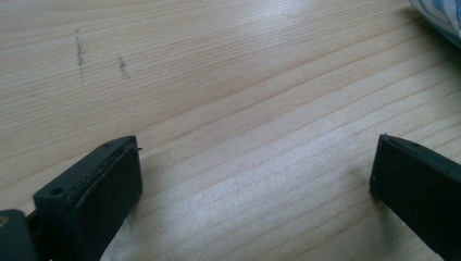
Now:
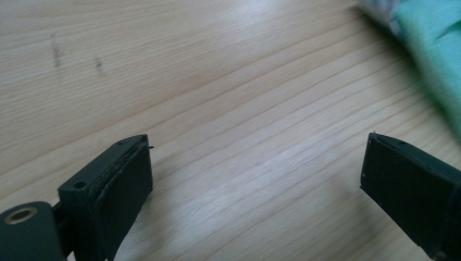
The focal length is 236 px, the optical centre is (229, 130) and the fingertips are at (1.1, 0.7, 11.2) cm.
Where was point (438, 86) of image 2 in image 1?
out of view
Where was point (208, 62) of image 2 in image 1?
[239, 67]
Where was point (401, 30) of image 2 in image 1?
out of view
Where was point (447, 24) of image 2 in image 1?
out of view
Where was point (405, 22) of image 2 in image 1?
out of view
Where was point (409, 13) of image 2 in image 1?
out of view
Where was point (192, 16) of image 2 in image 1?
[224, 15]
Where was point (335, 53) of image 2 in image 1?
[383, 62]
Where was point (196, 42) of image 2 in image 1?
[227, 44]
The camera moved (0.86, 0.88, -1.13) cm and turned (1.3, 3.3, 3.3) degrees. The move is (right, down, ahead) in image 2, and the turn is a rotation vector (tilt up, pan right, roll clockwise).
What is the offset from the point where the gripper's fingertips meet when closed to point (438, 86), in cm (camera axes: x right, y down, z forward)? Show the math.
In image 1: out of view, so can't triangulate
Depth by eye ≈ 11.9 cm
Right of the camera ≈ 10.7 cm
Down from the camera ≈ -2.2 cm
Offset = (right, down, depth) - fingertips = (10.7, -2.2, 11.9) - (1.1, 0.7, 11.2) = (9.6, -2.9, 0.7) cm
Would the fingertips close on that exact spot? no
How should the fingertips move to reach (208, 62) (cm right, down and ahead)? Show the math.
In image 1: (239, 67)
Lens distortion: small
Corrected for the turn = (239, 67) rotated by (-1.3, -3.3, -3.3) degrees = (222, 73)
Disparity in x = 222 - 208 = 14 px
Pixels from centre = 222 - 229 = -7 px
Depth = (focal length * move right - pixels from centre * move ahead) / disparity = (236 * 0.86 - (-7) * (-1.13)) / 14 = (202.96 - 7.91) / 14 = 195.05 / 14 = 13.9 cm
Right of the camera = (x - centre x) * depth / focal length = (208 - 229) * 13.9 / 236 = -1.2 cm
Down from the camera = (y - centre y) * depth / focal length = (62 - 130) * 13.9 / 236 = -4.0 cm
Offset = (right, down, depth) - fingertips = (-1.2, -4.0, 13.9) - (1.1, 0.7, 11.2) = (-2.3, -4.7, 2.7) cm
Would the fingertips close on that exact spot? no
